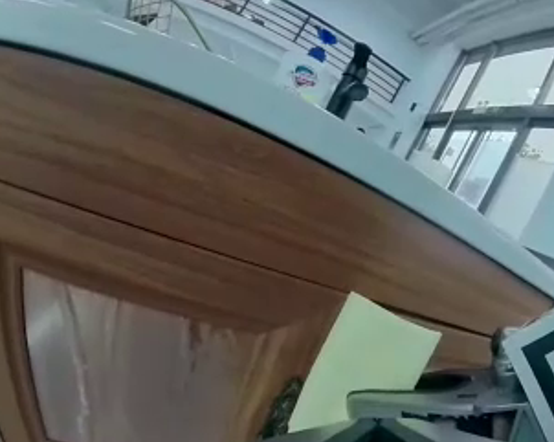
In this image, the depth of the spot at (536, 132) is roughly 2.474 meters.
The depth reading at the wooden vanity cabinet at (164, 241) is 0.163 meters.
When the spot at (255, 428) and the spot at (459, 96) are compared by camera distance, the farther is the spot at (459, 96).
